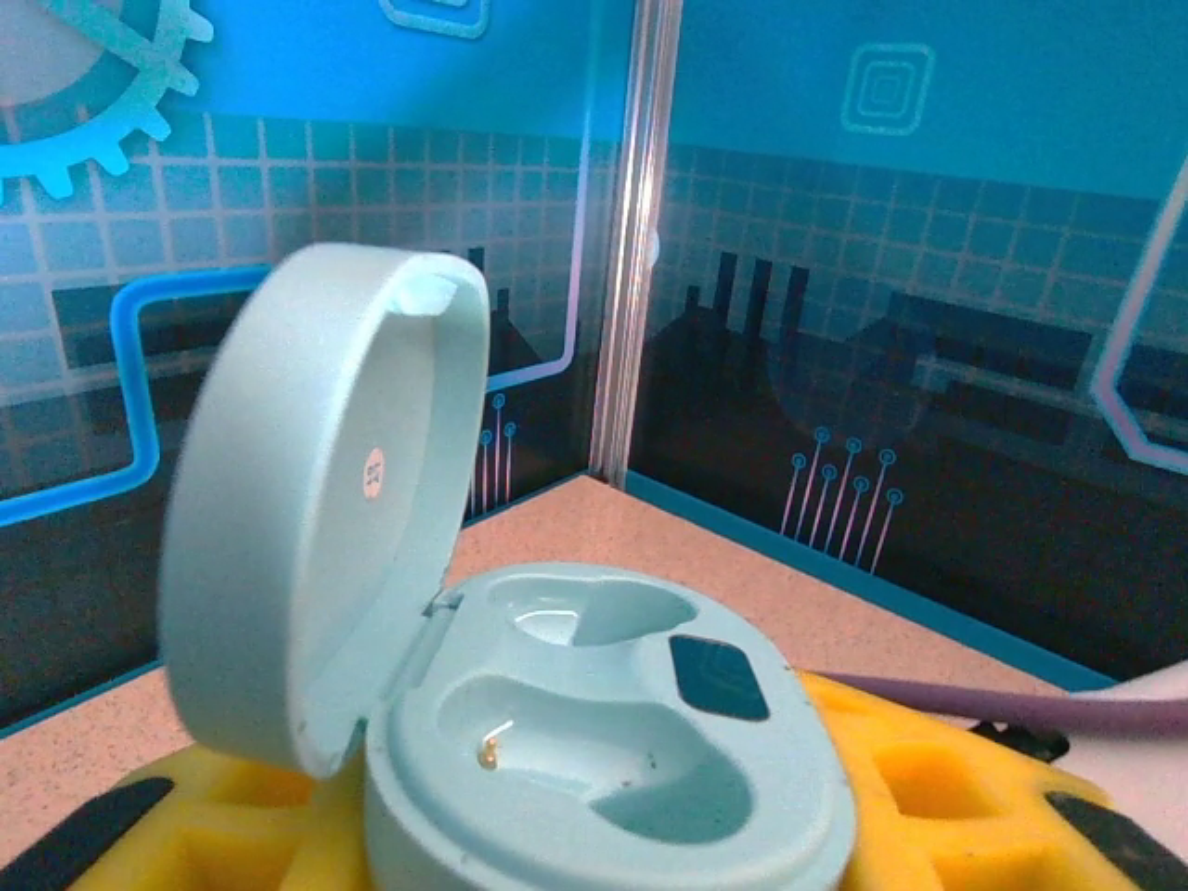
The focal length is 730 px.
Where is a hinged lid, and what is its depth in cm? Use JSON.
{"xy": [266, 557], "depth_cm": 4.6}
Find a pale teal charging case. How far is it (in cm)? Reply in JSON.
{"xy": [570, 724], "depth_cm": 6.3}
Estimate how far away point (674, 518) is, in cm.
85.2
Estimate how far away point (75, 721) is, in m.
0.51
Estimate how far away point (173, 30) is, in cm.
46.0
